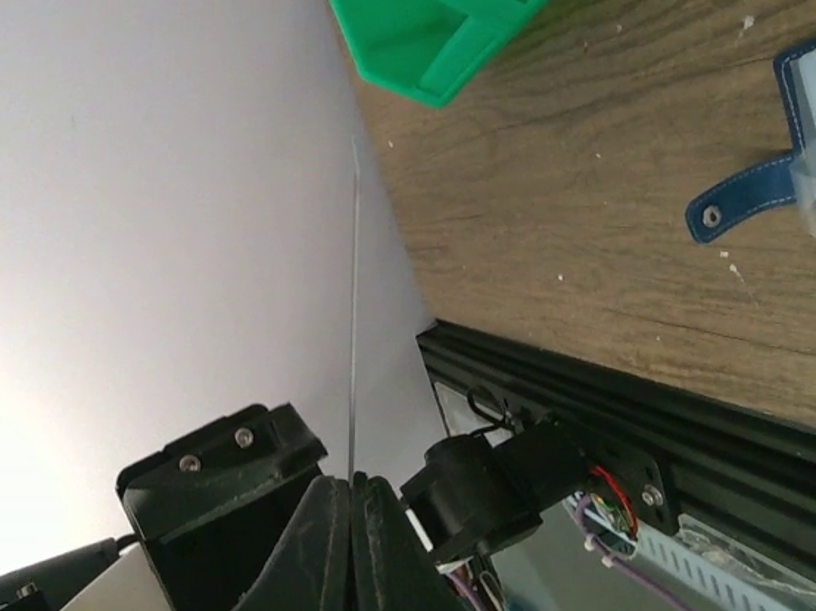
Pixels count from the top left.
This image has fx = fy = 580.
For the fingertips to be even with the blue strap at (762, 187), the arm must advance 18.2 cm.
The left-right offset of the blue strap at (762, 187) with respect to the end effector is 18.4 cm right.
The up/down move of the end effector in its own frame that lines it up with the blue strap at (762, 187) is 1.0 cm up.
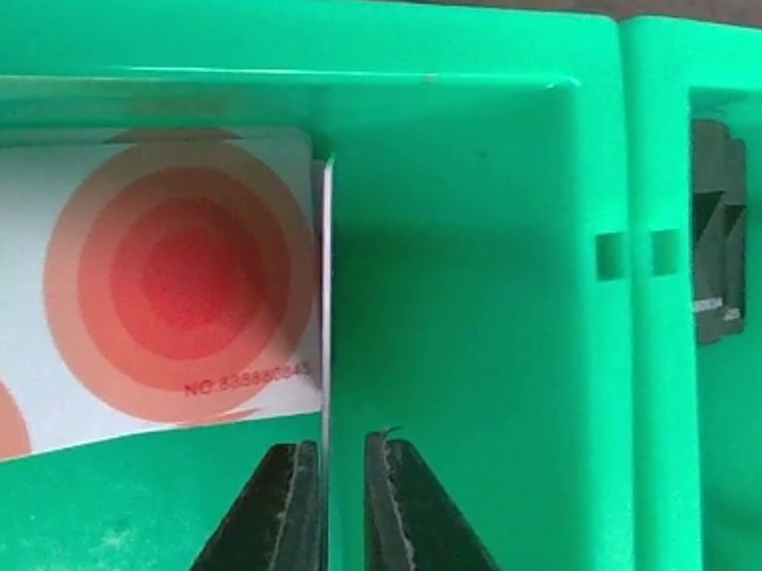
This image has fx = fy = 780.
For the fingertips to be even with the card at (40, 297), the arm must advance 4.5 cm.
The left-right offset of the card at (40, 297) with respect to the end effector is 5.3 cm left.
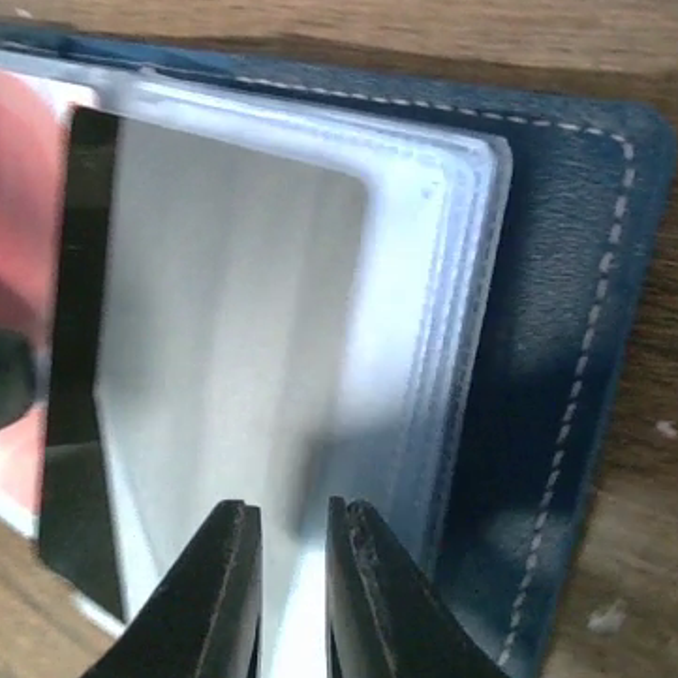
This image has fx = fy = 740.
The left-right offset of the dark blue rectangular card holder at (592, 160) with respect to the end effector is 3.2 cm right.
